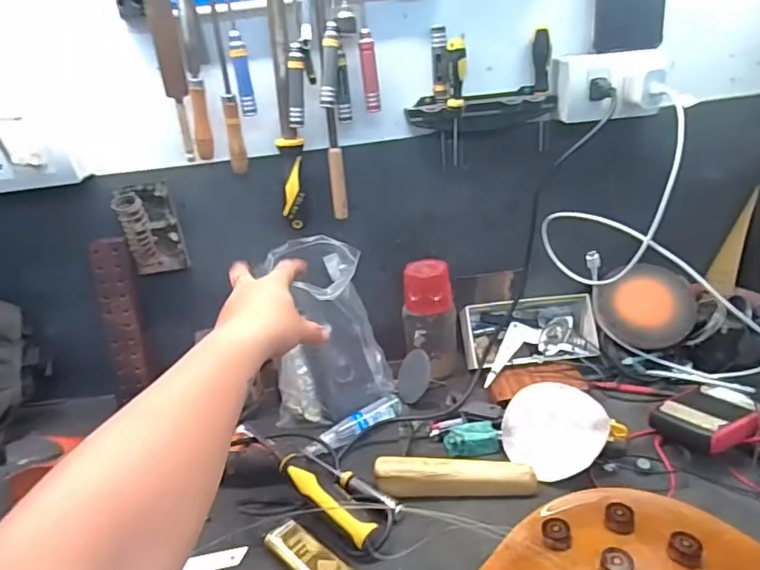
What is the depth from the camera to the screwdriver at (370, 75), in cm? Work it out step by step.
Opposite edges: (364, 27), (374, 112)
Real size parallel to the image plane ≈ 10.0 cm
Apparent size = √((374 - 364)² + (112 - 27)²) = 86 px
Focal length ≈ 530 px
Distance = focal length × real size / apparent size = 530 × 10.0 / 86 = 61.6 cm
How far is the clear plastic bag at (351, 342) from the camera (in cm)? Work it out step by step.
Opposite edges: (314, 235), (336, 423)
Real size parallel to the image plane ≈ 24.5 cm
Apparent size = √((336 - 314)² + (423 - 235)²) = 189 px
Distance = focal length × real size / apparent size = 530 × 24.5 / 189 = 68.7 cm
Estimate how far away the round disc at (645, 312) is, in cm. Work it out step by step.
Opposite edges: (595, 306), (697, 306)
Real size parallel to the image plane ≈ 14.0 cm
Apparent size = 697 - 595 = 102 px
Distance = focal length × real size / apparent size = 530 × 14.0 / 102 = 72.7 cm
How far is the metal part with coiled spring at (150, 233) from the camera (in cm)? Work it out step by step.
Opposite edges: (135, 185), (164, 272)
Real size parallel to the image plane ≈ 11.7 cm
Apparent size = √((164 - 135)² + (272 - 185)²) = 92 px
Distance = focal length × real size / apparent size = 530 × 11.7 / 92 = 67.4 cm
